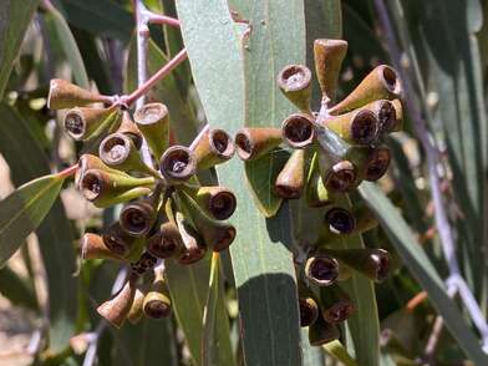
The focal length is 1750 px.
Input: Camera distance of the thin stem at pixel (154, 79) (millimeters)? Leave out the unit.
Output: 342
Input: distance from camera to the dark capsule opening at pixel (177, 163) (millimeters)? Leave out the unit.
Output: 303
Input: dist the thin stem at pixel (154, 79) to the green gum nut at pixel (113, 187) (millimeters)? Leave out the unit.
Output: 41
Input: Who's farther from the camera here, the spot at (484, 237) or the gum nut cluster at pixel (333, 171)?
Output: spot at (484, 237)
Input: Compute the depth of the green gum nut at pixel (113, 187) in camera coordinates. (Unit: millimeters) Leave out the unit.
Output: 308
